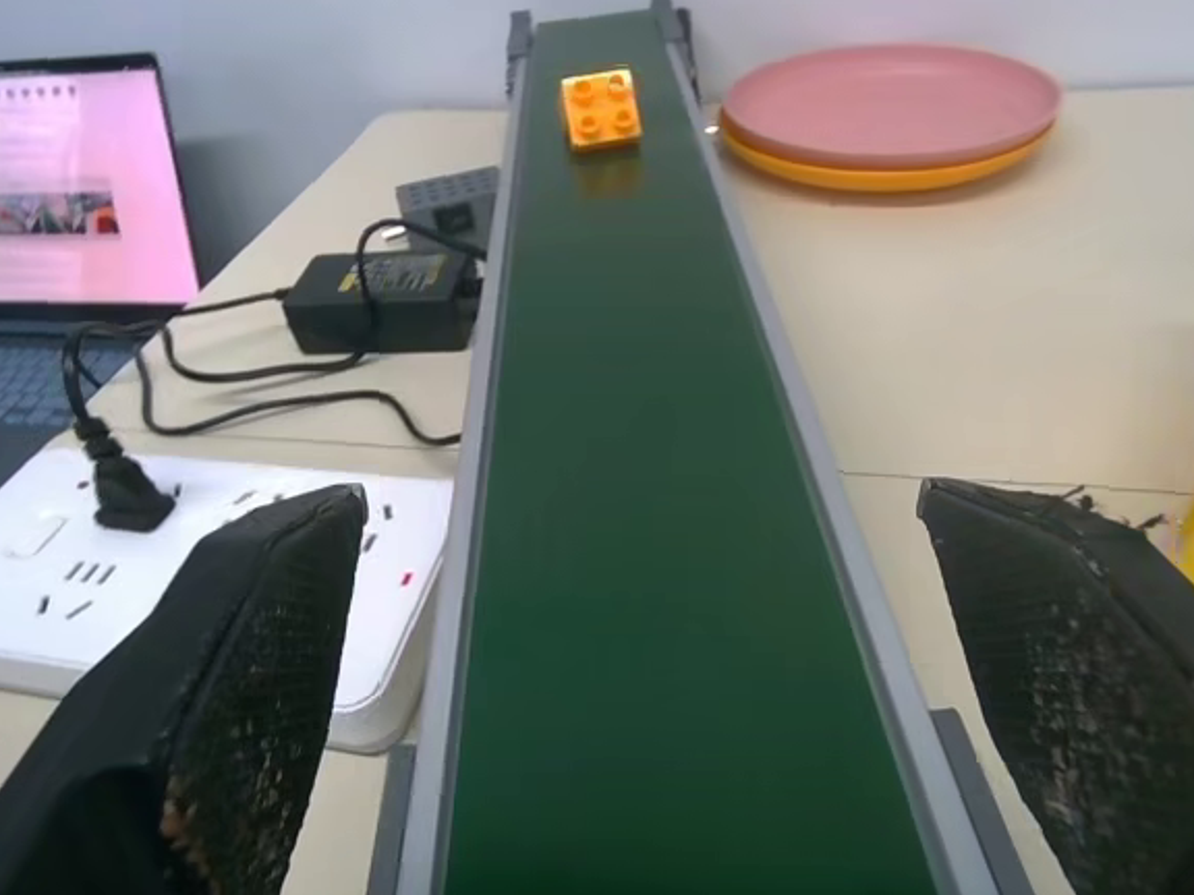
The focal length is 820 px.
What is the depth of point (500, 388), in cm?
24.8
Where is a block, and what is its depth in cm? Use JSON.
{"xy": [600, 104], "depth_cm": 38.8}
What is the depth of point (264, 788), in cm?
7.0
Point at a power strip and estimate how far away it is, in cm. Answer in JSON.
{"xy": [42, 574], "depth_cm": 27.7}
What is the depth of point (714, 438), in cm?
21.9
